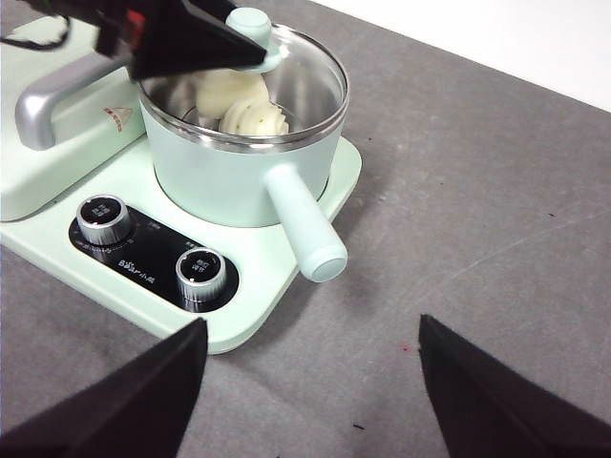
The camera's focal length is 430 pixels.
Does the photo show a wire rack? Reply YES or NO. NO
Give an estimate of the distance between the surface at (369,197) and the surface at (409,410). (Unit: cm) 22.3 cm
